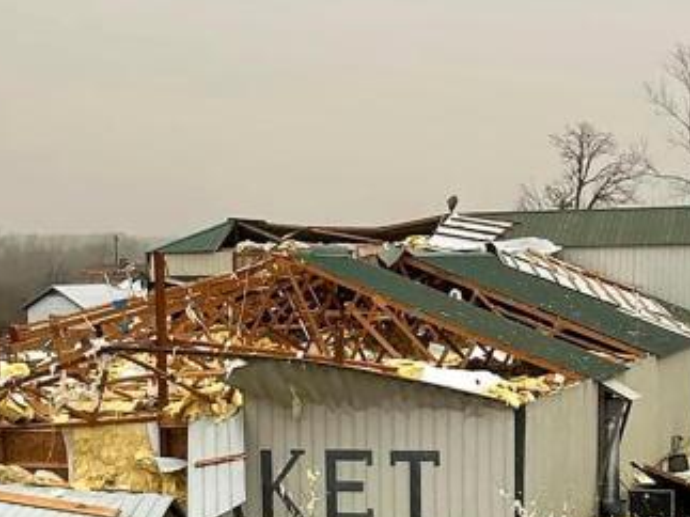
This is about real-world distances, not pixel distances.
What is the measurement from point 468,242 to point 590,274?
132 inches

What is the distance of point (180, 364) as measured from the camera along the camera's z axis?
17551 mm

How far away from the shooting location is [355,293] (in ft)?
61.1

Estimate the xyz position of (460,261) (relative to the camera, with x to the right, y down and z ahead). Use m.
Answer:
(2.40, 0.08, 25.52)

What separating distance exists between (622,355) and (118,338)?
9338 millimetres

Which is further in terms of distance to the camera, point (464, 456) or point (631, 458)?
point (631, 458)

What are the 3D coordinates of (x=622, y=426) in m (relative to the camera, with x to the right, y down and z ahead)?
(4.49, 2.73, 19.84)

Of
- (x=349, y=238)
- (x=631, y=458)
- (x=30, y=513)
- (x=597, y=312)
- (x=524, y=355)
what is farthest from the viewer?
(x=349, y=238)

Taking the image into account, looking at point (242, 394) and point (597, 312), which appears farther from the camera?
point (597, 312)

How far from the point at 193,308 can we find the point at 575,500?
6394 mm

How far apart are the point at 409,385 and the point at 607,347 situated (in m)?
8.16

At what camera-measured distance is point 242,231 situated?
119ft

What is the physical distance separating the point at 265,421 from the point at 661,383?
10.9 meters

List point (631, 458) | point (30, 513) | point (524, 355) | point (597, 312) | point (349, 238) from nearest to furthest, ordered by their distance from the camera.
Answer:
1. point (30, 513)
2. point (524, 355)
3. point (631, 458)
4. point (597, 312)
5. point (349, 238)

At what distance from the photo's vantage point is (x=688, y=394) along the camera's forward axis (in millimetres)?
26569

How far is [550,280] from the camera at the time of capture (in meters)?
28.9

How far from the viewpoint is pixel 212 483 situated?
15.5 m

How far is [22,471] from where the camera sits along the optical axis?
53.0 ft

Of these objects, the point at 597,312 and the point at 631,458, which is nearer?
the point at 631,458

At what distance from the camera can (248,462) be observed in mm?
16057

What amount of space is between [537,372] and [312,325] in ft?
12.1

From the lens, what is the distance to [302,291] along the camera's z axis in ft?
61.5

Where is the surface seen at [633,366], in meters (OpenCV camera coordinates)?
(5.05, 1.91, 21.57)
